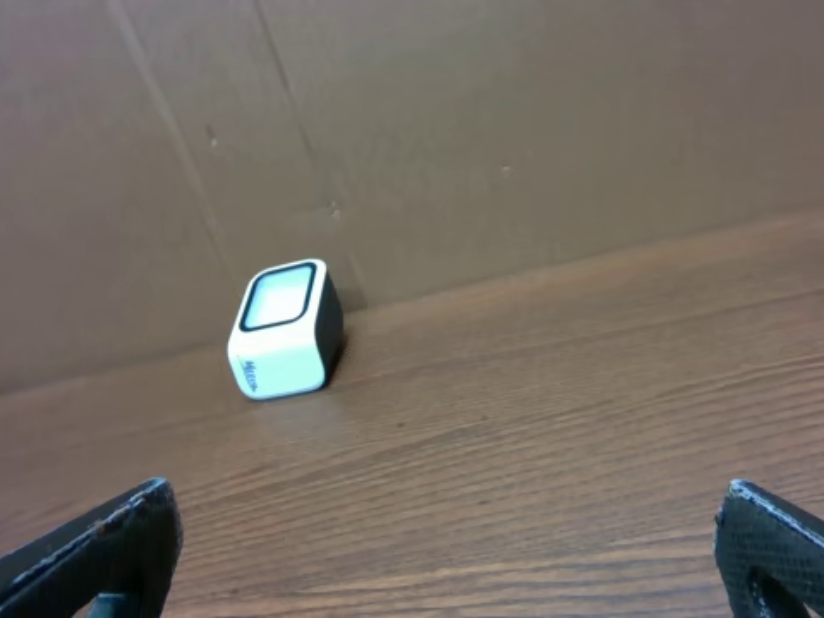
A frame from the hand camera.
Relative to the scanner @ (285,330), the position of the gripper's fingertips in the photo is lower.
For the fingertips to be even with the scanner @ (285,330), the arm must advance 38.8 cm.
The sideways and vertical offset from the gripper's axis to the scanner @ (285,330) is 15.0 cm to the left and 16.4 cm down.
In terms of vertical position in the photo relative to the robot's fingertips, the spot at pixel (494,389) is further up.
